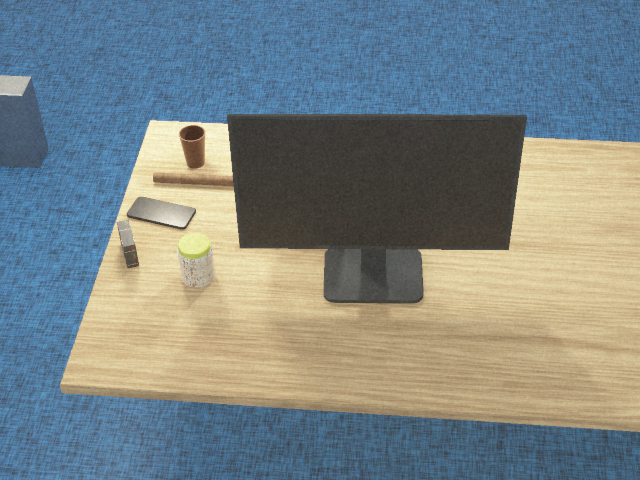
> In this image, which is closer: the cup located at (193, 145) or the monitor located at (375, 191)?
monitor
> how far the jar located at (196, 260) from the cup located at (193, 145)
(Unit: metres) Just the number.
0.41
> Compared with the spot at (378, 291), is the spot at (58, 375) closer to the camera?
no
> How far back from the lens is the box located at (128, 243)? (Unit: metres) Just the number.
2.46
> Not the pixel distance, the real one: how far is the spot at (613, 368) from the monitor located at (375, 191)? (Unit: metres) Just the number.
0.61
